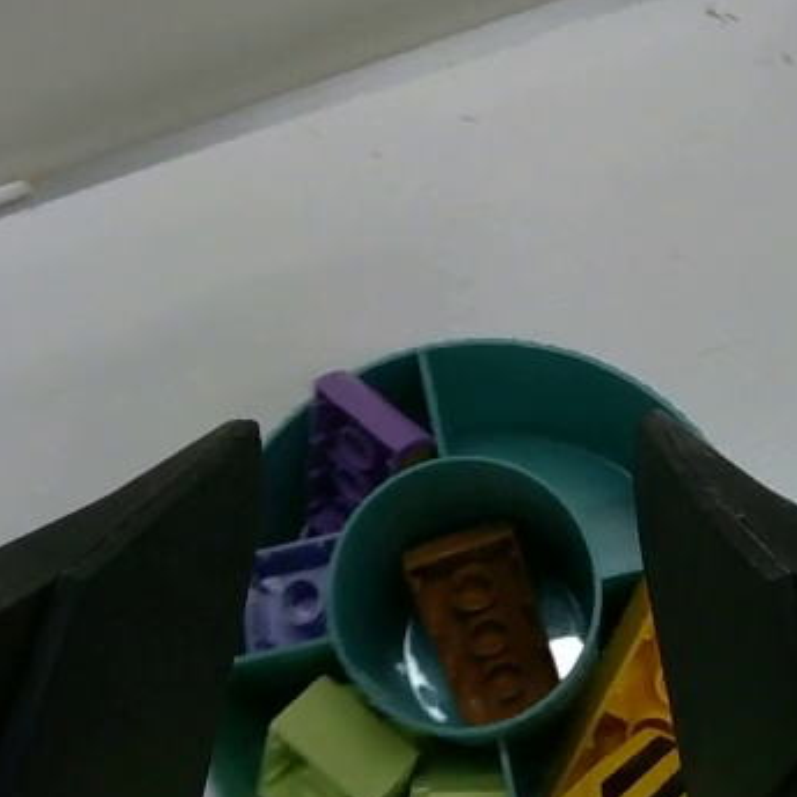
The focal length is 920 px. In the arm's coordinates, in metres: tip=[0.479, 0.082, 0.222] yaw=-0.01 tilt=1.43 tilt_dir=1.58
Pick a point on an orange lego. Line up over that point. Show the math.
Orange lego: at (466, 578)
Spot straight below the gripper: (505, 597)
Error right in the image ≈ -0.009 m
Error up in the image ≈ 0.006 m
Image right, in the arm's axes = (cos(yaw), sin(yaw)) = (cos(-0.01), sin(-0.01)) = (1.000, -0.010)
Image up, in the arm's axes = (-sin(yaw), cos(yaw)) = (0.010, 1.000)
Move = error right * image right + error up * image up = -0.009 * (1.000, -0.010) + 0.006 * (0.010, 1.000) = (-0.009, 0.006) m
Target = tip + move = (0.479, 0.082) + (-0.009, 0.006) = (0.470, 0.088) m
Distance to move = sqrt((-0.009)^2 + 0.006^2) = 0.011 m
Lined up before the move (within 0.02 m)? 0.011 < 0.02, so yes
